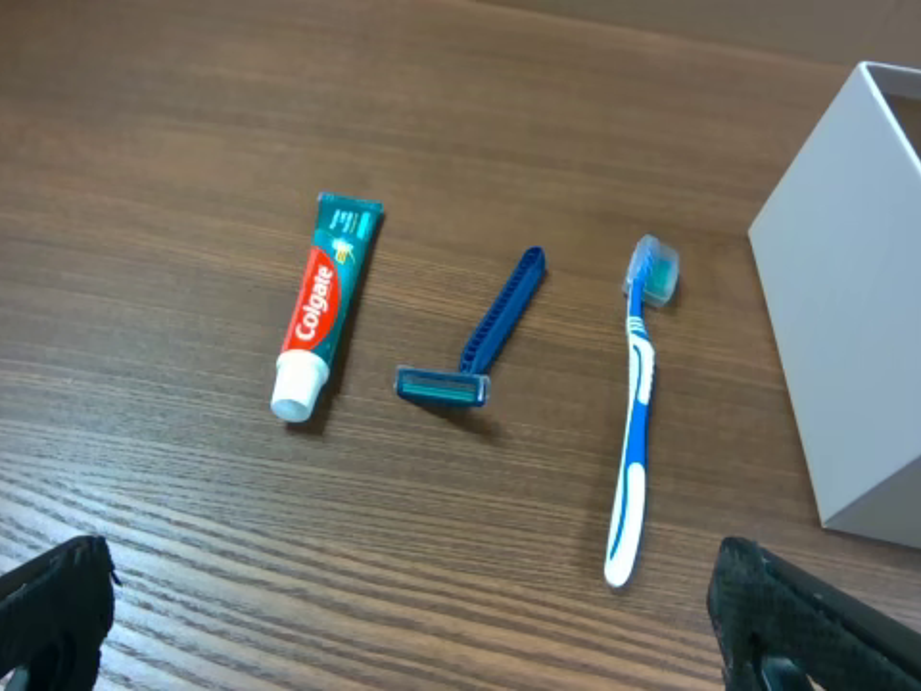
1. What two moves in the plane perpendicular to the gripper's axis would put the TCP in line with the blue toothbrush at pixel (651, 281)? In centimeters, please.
It's 11.8 cm right and 3.6 cm down.
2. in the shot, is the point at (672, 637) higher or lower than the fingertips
The point at (672, 637) is lower in the shot.
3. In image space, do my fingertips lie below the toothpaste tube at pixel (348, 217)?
Yes.
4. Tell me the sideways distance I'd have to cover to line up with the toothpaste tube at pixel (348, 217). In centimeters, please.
3.5 cm left.
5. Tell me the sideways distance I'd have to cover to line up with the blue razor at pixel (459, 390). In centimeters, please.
1.8 cm right.
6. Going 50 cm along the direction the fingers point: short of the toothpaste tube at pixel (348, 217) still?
no
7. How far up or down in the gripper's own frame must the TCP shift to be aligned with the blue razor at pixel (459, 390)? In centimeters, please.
You'd move 5.7 cm down.
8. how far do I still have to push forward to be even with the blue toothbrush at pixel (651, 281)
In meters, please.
About 0.224 m, forward only.
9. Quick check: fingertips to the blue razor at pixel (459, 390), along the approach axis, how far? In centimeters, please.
Something like 15.2 cm.
